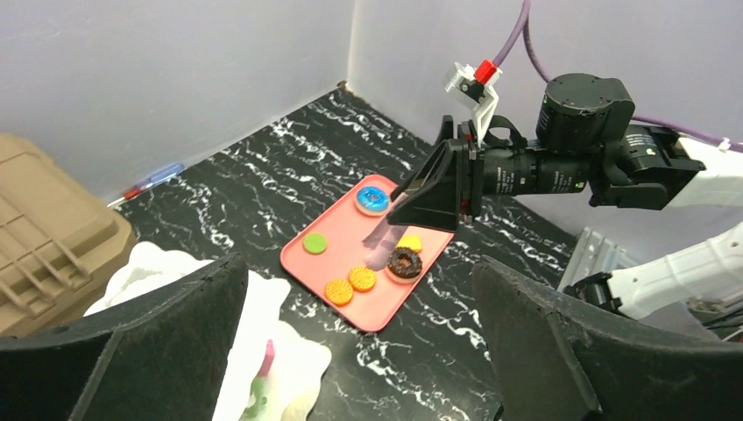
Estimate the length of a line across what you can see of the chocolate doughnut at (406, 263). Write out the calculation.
Actual span ≈ 5.8 cm
Edges: (398, 277), (412, 249)
Span in pixels = √((412 - 398)² + (277 - 249)²) = 31 px
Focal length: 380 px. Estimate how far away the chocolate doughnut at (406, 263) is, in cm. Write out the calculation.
Distance = focal length × actual span / span in pixels = 380 × 5.8 / 31 = 71.1 cm
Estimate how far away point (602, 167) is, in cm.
36.3
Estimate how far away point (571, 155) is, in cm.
36.1
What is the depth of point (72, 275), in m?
0.392
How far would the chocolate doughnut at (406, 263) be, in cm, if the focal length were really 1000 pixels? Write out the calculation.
Distance = focal length × actual span / span in pixels = 1000 × 5.8 / 31 = 187.1 cm
